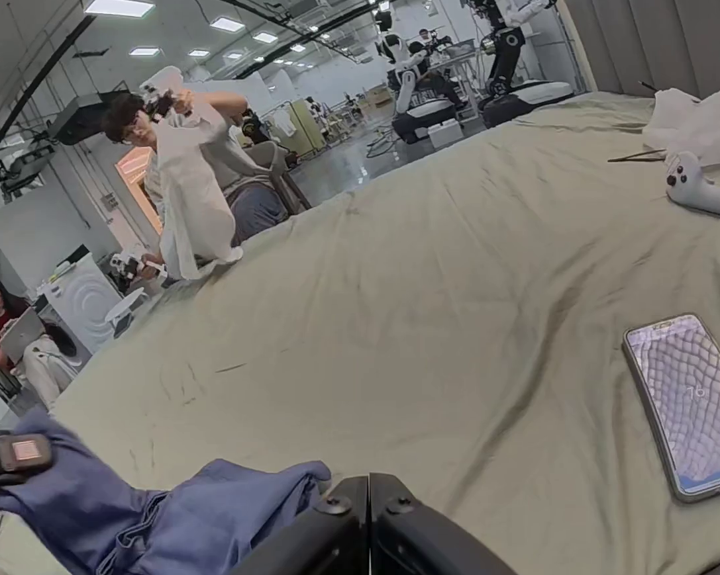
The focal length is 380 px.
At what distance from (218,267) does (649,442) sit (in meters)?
1.15

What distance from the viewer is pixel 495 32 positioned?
213.5 centimetres

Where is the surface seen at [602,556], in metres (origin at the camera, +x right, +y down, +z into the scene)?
(0.132, 0.144, 0.140)

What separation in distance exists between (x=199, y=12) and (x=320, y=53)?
256.7 cm

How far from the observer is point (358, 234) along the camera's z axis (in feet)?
2.43

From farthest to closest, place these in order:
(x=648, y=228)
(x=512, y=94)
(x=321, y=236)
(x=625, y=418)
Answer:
(x=512, y=94) > (x=321, y=236) > (x=648, y=228) > (x=625, y=418)

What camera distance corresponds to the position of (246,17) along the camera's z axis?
19.712 feet

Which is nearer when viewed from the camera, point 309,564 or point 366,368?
point 309,564

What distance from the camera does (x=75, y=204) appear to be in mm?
6137

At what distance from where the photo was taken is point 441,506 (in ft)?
0.72

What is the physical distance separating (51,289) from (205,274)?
2.00 m

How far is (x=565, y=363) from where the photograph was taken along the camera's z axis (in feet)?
0.88

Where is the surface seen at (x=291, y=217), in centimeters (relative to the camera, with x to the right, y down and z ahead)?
(-22.0, -22.7, 119.1)

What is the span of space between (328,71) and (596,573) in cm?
733.1

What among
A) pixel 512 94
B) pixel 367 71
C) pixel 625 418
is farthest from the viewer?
pixel 367 71

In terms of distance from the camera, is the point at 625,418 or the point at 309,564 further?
the point at 625,418

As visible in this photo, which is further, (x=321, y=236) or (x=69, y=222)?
(x=69, y=222)

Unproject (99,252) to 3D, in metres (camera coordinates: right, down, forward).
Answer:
(-5.329, -0.806, 6.554)

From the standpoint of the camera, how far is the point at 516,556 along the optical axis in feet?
0.55

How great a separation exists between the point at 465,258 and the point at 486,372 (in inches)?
8.13

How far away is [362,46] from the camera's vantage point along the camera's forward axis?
6020 mm

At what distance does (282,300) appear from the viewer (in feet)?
2.12

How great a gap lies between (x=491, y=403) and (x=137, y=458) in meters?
0.48
